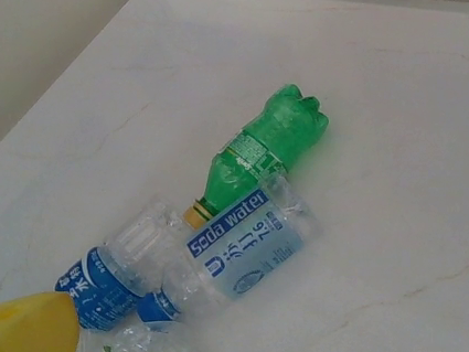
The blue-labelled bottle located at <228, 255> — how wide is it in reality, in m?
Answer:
0.063 metres
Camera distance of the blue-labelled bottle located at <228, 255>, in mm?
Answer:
334 millimetres
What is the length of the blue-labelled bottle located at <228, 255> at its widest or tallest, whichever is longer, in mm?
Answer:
158 millimetres
